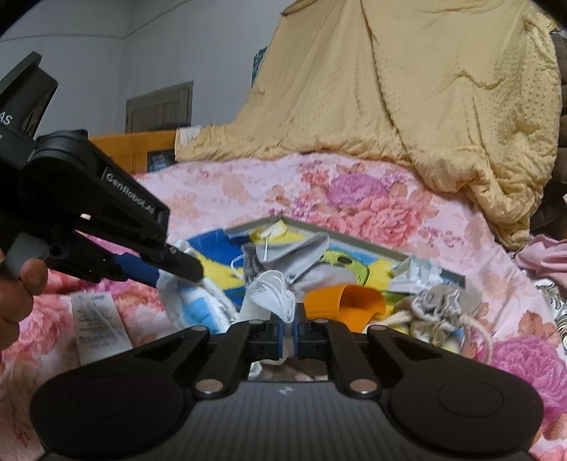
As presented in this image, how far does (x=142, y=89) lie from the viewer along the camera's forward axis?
161.2 centimetres

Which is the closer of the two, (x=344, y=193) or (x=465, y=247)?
(x=465, y=247)

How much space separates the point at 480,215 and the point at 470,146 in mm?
205

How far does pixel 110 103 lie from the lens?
5.862 feet

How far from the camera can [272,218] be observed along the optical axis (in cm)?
49.0

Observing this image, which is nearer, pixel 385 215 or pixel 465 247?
pixel 465 247

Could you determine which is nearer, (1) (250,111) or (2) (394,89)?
(2) (394,89)

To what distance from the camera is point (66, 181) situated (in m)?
0.078

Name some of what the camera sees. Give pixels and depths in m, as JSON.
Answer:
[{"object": "white face mask", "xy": [271, 296], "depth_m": 0.127}, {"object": "beige drawstring pouch", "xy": [439, 309], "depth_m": 0.162}, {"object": "plastic packet", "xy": [97, 326], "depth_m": 0.189}]

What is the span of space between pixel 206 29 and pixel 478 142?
1.635 m

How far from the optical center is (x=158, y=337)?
0.759 feet

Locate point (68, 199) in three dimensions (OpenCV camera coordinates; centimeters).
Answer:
(-9.9, -2.1, 8.7)

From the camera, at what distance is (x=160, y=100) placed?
154.2 cm

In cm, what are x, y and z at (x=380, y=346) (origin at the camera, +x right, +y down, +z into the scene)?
(3.0, 3.2, 7.6)

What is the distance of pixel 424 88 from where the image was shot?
65.7 cm

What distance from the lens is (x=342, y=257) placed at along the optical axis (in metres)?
0.416

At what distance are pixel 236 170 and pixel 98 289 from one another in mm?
452

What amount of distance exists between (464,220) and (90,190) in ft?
1.998
